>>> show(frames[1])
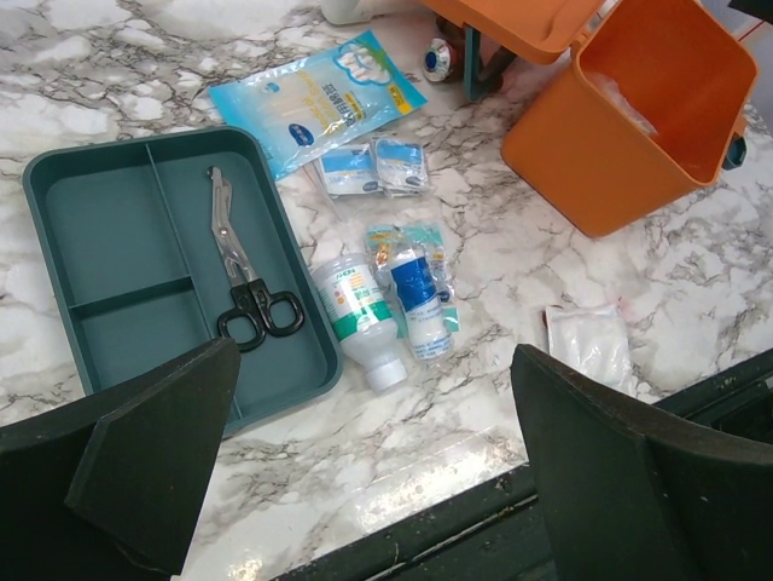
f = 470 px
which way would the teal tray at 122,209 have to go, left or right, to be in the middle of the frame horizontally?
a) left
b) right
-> b
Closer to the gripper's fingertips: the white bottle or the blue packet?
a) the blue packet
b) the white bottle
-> b
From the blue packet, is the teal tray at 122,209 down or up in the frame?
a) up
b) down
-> b
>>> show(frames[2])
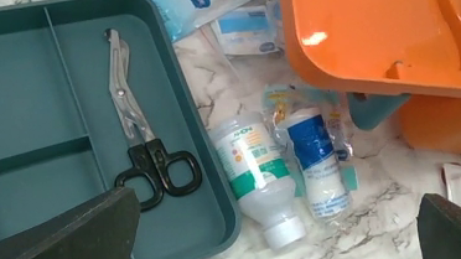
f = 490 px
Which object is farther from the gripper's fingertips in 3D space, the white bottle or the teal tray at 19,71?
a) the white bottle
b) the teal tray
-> b
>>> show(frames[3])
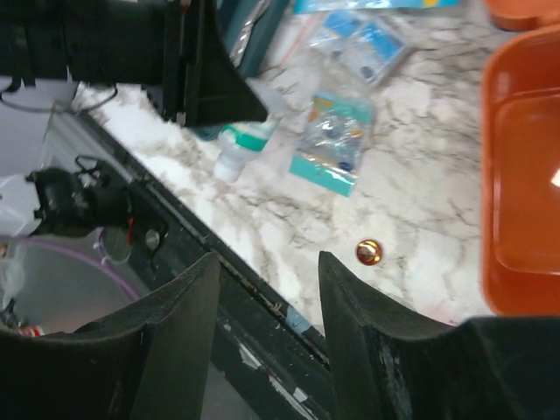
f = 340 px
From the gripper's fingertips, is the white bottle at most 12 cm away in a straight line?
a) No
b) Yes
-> a
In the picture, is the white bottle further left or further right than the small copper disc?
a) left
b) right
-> a
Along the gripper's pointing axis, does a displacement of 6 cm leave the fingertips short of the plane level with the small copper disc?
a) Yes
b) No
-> a
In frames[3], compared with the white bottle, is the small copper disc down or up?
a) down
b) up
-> a
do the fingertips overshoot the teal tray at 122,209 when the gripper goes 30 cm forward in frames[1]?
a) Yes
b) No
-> a
